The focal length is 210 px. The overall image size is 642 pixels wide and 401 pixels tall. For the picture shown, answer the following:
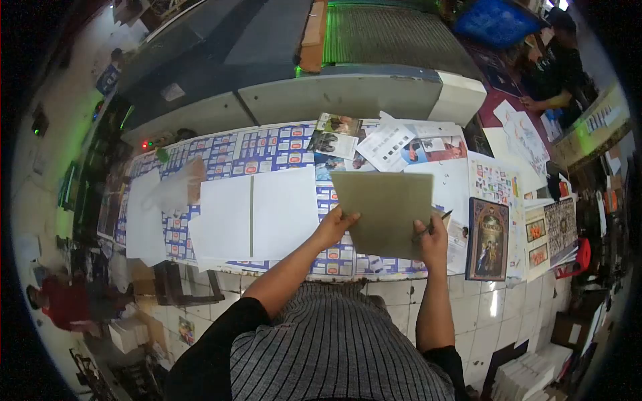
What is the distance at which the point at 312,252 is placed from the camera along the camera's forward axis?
0.447 meters

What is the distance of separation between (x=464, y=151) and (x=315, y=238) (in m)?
0.688

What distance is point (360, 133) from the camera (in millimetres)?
746

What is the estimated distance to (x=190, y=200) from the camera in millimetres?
704

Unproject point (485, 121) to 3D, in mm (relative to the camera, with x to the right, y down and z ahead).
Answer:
(754, -385, 700)

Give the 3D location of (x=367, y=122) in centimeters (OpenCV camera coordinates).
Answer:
(16.5, -31.8, 76.1)

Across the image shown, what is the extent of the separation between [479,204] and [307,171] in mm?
643

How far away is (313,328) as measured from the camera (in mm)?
441

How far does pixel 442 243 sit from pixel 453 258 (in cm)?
28.7

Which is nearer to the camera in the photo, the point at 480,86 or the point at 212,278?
the point at 480,86

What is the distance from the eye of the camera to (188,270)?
55.81 inches

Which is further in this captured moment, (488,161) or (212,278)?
(212,278)

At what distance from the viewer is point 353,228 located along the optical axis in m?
0.525

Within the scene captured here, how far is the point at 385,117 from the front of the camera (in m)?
0.763

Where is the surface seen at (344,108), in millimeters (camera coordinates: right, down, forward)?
(72, -379, 773)

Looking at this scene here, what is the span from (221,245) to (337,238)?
47.1 centimetres

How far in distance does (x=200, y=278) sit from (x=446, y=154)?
5.967 ft

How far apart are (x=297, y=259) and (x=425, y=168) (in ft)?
1.792

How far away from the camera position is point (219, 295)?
4.132ft

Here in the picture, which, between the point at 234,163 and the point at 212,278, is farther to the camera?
the point at 212,278

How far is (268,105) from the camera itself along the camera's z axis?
2.493ft
